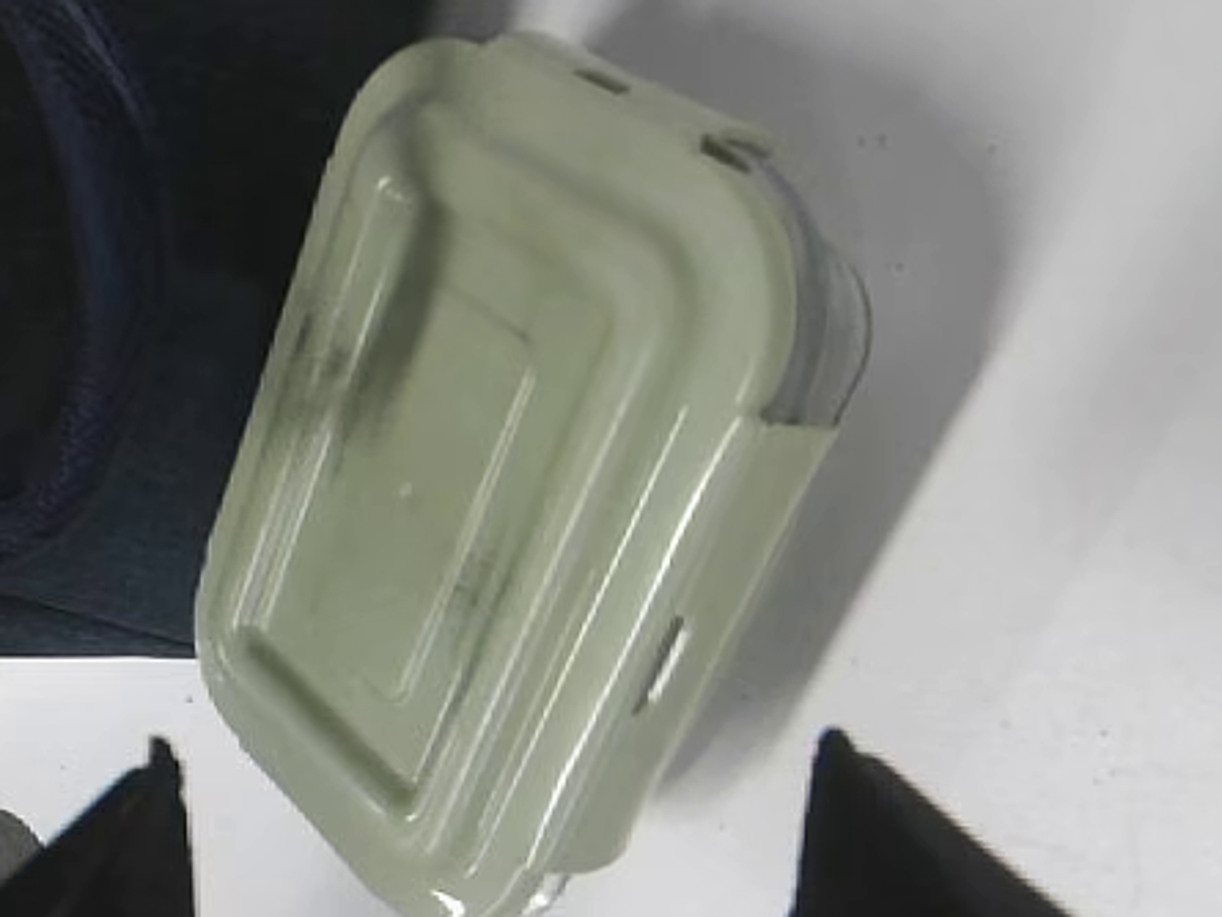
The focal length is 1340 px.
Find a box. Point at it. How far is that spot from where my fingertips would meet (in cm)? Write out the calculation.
Where the fingertips would meet: at (493, 846), depth ~ 12.1 cm
Box: at (501, 481), depth ~ 21.8 cm
Forward = object depth - fingertip depth = 21.8 - 12.1 = 9.7 cm
Right of the fingertips ~ 0.0 cm
Down from the fingertips ~ -3.9 cm
Total distance = sqrt(forward**2 + right**2 + down**2) = sqrt(9.7**2 + 0.0**2 + (-3.9)**2) = 10.5 cm
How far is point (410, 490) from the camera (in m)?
0.232
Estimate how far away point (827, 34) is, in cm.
24.2
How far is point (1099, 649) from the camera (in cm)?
21.5
